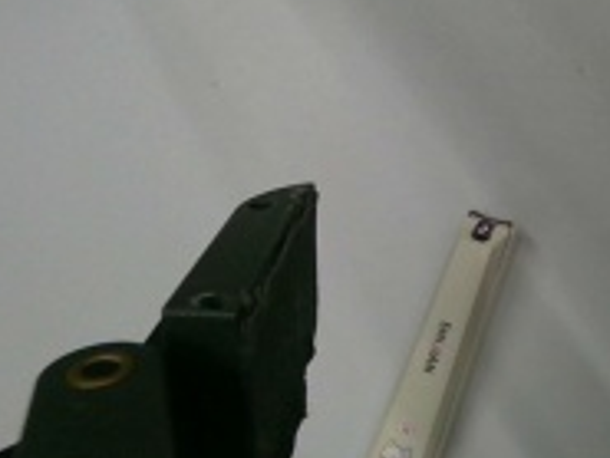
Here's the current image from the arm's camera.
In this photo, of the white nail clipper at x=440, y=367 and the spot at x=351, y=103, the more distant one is the spot at x=351, y=103.
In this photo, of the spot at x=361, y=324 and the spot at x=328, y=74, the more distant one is the spot at x=328, y=74.
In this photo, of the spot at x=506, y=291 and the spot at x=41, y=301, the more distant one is the spot at x=41, y=301.
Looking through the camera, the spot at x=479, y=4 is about 0.202 m away.
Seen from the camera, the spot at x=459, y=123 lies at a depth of 0.189 m.
